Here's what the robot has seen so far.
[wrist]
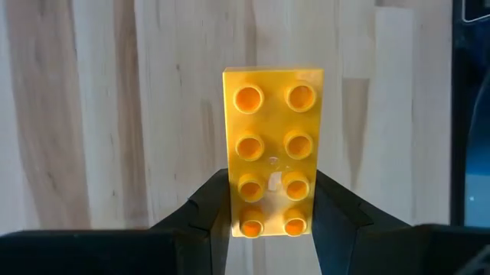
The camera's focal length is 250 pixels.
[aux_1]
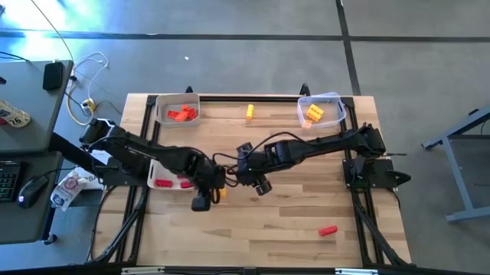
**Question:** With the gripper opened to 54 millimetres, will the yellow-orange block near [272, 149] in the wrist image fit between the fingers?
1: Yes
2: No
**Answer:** 1

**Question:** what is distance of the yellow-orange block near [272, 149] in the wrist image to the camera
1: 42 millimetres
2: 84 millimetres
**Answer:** 2

